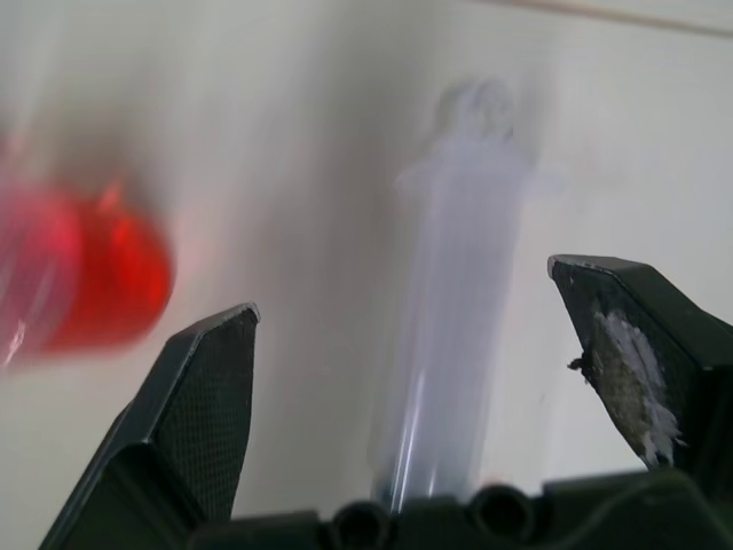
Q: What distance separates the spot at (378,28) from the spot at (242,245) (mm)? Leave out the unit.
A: 110
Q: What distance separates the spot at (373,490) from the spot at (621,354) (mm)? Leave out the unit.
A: 114
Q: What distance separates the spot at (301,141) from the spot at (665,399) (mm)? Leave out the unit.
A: 161
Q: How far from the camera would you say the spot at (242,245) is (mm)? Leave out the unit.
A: 187
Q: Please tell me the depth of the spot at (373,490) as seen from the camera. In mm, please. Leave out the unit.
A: 160
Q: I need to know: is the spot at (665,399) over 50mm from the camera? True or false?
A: true
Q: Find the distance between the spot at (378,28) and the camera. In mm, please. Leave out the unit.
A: 193
